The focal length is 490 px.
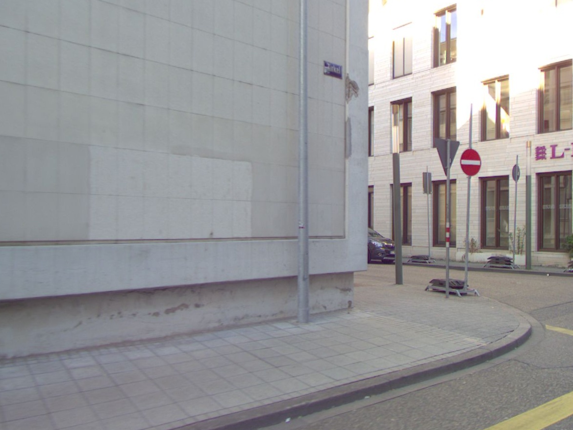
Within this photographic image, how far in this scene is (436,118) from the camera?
911 inches

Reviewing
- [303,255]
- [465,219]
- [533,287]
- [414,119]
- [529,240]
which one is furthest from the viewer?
[414,119]

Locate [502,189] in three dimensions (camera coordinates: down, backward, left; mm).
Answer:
(-1143, -22296, -9842)

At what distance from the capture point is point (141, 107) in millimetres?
5557

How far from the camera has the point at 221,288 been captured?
6.34m

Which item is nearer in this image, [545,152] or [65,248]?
[65,248]

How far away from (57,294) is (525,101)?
1969 centimetres

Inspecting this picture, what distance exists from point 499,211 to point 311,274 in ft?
52.4

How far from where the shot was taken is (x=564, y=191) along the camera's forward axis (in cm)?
2221

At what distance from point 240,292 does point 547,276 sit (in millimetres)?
11558

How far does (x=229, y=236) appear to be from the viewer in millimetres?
6312

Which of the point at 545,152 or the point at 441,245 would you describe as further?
the point at 441,245

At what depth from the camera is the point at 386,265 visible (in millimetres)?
18052

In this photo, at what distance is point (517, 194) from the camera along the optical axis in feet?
64.8

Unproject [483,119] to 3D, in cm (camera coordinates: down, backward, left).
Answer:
(-400, -2129, -857)

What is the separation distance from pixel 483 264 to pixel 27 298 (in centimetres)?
1726

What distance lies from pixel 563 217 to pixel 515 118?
5508 millimetres

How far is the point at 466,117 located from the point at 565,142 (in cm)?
430

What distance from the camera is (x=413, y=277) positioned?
1417 centimetres

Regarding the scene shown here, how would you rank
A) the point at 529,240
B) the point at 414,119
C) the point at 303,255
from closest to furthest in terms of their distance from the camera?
the point at 303,255, the point at 529,240, the point at 414,119

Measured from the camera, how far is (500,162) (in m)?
20.4

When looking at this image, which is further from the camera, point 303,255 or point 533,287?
point 533,287

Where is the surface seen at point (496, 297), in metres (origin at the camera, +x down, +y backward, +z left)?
(1.69, -10.29, -4.44)
